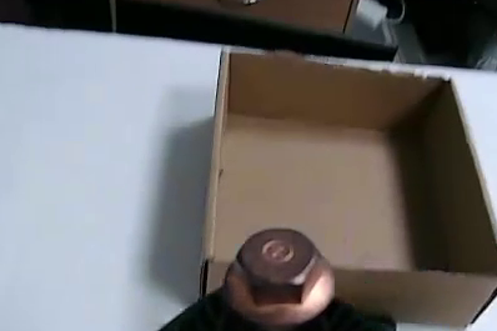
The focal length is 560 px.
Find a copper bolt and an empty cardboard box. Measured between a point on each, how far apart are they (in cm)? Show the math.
Copper bolt: at (277, 285), depth: about 11.2 cm
Empty cardboard box: at (460, 197), depth: about 33.4 cm
Offset in the image plane: about 9.9 cm
Depth offset = 33.4 - 11.2 = 22.2 cm
Straight-line distance = sqrt(offset in the image plane^2 + depth offset^2) = sqrt(9.9^2 + 22.2^2) = 24.3 cm
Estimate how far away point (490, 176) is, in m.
0.40
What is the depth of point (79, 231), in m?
0.31
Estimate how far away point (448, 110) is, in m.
0.36
